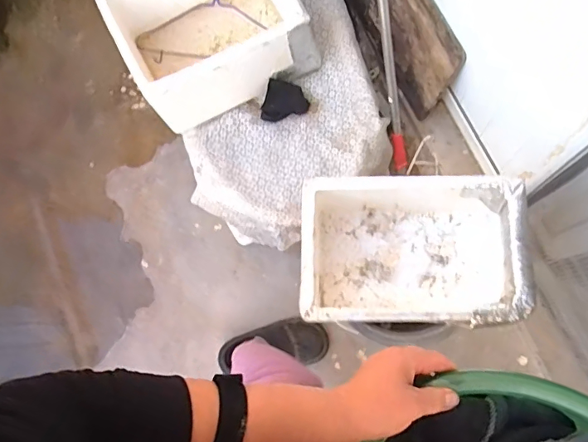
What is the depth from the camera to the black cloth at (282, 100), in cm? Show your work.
Edges: (262, 104), (310, 104)
Actual span across the view: about 11.9 cm
Span in pixels = 310 - 262 = 48 px
Focal length: about 470 px
Distance = focal length * actual span / span in pixels = 470 * 11.9 / 48 = 116.5 cm
